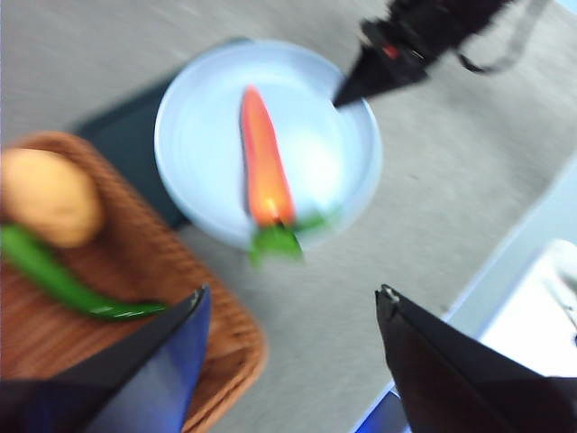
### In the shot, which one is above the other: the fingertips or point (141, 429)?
the fingertips

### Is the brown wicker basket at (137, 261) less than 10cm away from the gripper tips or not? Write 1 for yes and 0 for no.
0

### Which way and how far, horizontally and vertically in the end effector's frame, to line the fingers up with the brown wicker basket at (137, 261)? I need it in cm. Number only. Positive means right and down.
[-14.6, 9.9]

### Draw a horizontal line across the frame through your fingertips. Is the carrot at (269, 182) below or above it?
above

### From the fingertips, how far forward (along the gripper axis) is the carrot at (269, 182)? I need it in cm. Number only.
24.5

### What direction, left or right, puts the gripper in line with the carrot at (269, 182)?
left

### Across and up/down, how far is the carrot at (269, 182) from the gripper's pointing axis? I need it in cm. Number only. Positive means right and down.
[-2.4, 2.9]

